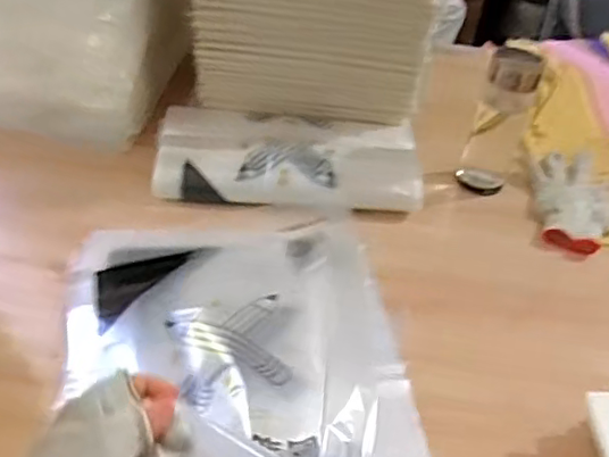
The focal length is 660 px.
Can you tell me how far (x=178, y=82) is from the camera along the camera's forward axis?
42.28 inches

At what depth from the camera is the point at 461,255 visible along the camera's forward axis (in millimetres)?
848

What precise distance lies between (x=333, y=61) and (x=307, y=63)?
0.039 m

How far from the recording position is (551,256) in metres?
0.839

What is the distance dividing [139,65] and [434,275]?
1.533 ft

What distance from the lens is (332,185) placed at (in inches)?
33.23

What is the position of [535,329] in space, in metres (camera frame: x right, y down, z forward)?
(0.274, 0.119, 0.789)

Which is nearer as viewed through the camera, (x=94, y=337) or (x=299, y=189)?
(x=94, y=337)

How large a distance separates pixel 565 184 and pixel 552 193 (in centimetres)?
2.8

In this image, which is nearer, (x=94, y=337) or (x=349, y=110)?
(x=94, y=337)

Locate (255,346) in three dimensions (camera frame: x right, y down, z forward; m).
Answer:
(-0.046, 0.109, 0.610)

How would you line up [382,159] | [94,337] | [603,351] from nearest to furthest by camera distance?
[94,337] → [603,351] → [382,159]

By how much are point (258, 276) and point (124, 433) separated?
343mm

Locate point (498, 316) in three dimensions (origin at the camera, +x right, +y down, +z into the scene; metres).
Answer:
(0.233, 0.106, 0.798)

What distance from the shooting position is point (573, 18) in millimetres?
1323

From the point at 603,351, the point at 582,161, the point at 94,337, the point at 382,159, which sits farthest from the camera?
the point at 582,161

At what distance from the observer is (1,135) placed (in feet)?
2.935

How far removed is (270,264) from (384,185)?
19.9 cm

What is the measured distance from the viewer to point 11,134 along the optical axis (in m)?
0.903

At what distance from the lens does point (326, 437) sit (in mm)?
480

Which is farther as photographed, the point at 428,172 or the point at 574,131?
the point at 574,131

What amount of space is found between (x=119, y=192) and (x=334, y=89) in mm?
360

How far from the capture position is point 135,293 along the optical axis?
2.267ft
